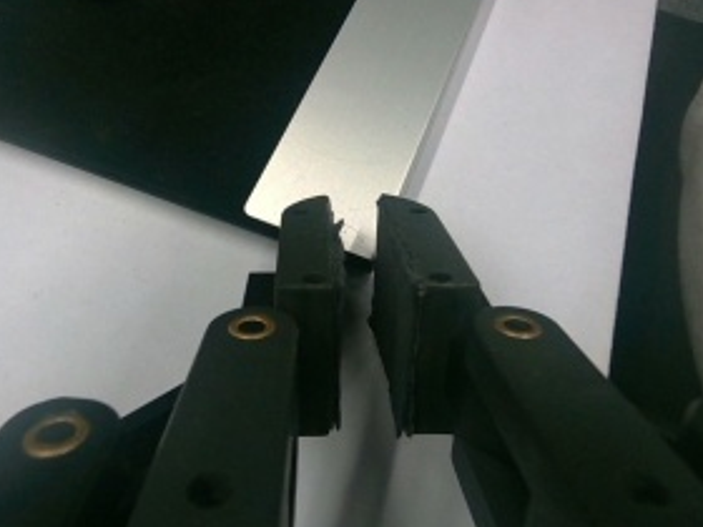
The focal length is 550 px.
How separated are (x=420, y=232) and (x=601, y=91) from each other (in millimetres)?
75

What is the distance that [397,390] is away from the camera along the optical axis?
0.087 metres

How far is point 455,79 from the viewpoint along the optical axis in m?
0.136

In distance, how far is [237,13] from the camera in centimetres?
14.6

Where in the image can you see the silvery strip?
(375, 106)

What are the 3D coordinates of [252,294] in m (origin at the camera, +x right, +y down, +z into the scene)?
(-0.016, 0.005, 0.089)

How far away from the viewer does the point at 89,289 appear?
0.360 ft

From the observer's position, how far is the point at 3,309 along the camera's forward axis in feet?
0.351

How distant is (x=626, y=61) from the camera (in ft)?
0.459

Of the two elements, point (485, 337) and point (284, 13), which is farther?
point (284, 13)

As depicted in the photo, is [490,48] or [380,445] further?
[490,48]

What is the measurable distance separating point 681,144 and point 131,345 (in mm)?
201

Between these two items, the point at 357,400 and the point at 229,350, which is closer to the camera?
the point at 229,350

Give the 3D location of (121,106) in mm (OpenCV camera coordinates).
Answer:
(-57, -39, 133)

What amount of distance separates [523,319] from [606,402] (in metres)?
0.017

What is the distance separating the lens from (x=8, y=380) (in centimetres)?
10.1

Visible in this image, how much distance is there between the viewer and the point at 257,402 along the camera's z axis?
6.0cm

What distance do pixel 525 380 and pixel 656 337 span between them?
13.6 centimetres
